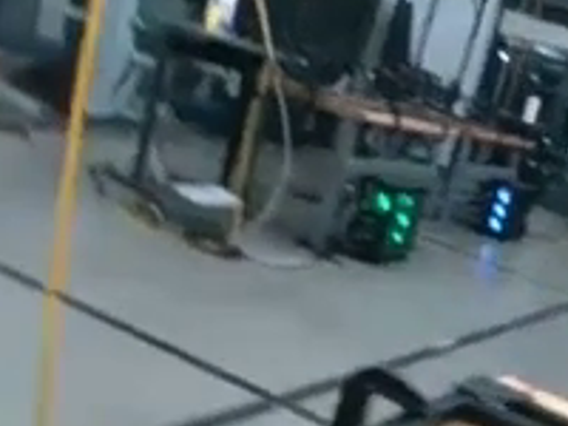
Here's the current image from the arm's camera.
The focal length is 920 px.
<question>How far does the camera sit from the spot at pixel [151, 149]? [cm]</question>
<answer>532.8</answer>
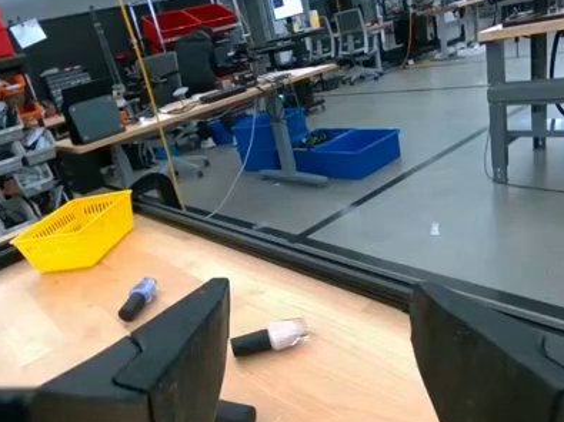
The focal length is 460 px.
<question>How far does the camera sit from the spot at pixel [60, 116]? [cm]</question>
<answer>239.5</answer>
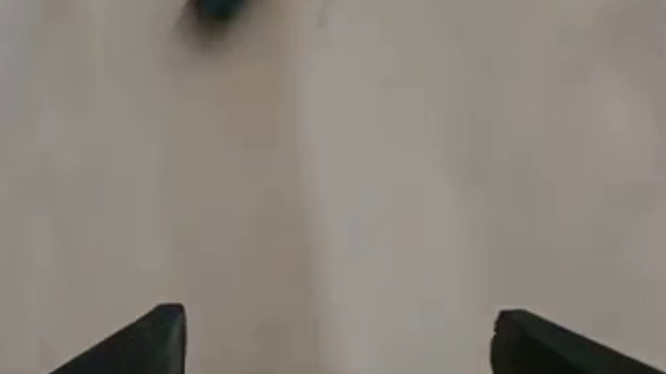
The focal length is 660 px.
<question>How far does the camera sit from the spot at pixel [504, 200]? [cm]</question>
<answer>20.4</answer>
